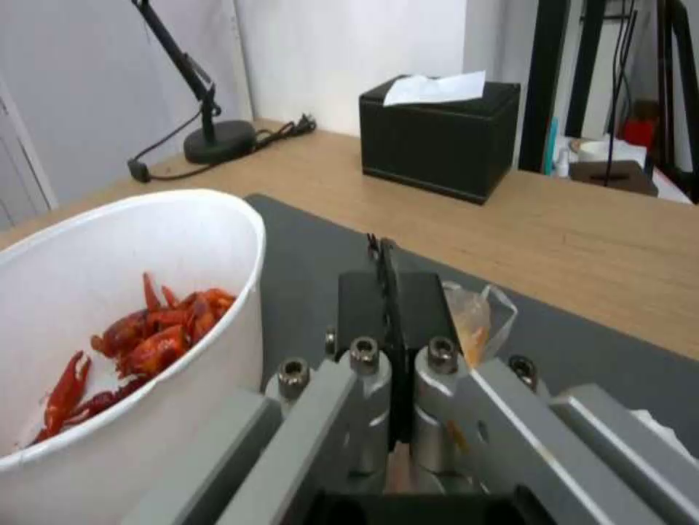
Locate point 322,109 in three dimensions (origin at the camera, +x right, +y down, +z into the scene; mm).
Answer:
(-58, -236, 745)

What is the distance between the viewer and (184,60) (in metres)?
0.673

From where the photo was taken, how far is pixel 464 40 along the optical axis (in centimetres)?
52.9

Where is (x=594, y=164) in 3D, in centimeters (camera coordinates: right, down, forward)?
(56.2, -16.4, 80.9)

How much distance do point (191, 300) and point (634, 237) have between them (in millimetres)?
470

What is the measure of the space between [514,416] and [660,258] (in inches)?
16.03

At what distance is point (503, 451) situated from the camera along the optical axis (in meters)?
0.070

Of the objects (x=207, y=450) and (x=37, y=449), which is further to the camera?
(x=37, y=449)

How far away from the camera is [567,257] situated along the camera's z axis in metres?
0.373

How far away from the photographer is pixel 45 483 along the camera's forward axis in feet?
0.503

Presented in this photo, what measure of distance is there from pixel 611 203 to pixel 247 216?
1.435ft

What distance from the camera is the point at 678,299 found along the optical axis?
0.315 metres

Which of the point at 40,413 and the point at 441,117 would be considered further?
the point at 441,117

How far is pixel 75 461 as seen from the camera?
0.507 ft

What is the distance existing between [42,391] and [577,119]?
1269 mm

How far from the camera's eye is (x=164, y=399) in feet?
0.575

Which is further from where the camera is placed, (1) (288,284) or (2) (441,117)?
(2) (441,117)

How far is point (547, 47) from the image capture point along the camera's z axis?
570 mm

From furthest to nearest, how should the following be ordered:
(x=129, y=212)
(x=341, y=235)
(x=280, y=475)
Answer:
(x=341, y=235) → (x=129, y=212) → (x=280, y=475)

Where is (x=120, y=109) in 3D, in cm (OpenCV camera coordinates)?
(-58.6, -28.7, 89.5)

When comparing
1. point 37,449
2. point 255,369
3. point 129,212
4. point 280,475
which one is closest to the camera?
point 280,475

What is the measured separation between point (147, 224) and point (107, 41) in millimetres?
745

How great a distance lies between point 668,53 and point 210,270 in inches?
87.19
